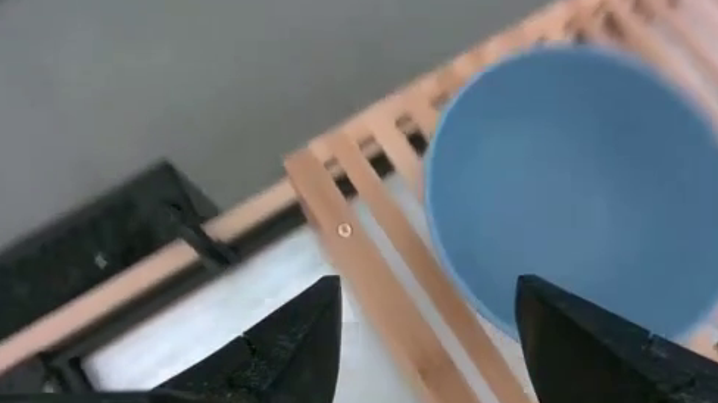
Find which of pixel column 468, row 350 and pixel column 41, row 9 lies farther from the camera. pixel column 41, row 9
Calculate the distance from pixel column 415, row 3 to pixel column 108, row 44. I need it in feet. 2.8
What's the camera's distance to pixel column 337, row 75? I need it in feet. 4.3
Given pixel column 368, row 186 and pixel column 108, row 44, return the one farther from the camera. pixel column 108, row 44
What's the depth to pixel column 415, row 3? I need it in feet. 4.5
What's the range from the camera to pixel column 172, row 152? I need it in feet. 4.0
